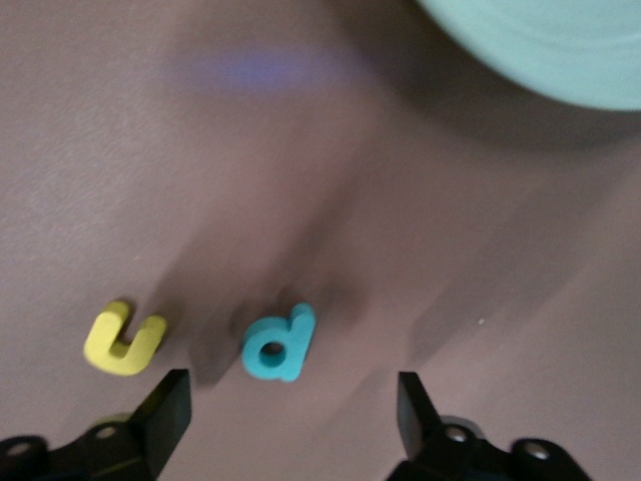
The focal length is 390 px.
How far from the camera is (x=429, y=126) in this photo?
0.135m

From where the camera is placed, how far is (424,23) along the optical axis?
123 mm

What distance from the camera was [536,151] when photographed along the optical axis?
0.469 feet

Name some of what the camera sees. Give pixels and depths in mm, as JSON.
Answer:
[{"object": "green plate", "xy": [541, 45], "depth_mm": 122}]

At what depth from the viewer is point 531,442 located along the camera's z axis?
0.101m

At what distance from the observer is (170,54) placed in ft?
0.385

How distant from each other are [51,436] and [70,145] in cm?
12.1

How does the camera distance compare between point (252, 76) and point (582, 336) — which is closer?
point (252, 76)

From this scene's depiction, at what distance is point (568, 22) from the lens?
0.409 feet

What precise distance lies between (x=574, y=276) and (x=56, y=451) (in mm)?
197

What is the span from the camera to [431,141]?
0.137 meters

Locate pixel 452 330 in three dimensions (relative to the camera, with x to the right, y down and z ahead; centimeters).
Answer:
(5.6, 3.8, 16.7)

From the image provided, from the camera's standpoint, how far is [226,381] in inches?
6.32

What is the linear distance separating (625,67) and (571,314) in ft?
0.335

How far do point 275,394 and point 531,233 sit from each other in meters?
0.126

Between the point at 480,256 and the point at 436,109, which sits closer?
the point at 436,109

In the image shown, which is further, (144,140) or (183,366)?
(183,366)

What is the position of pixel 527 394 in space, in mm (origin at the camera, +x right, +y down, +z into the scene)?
(99, 74, 187)
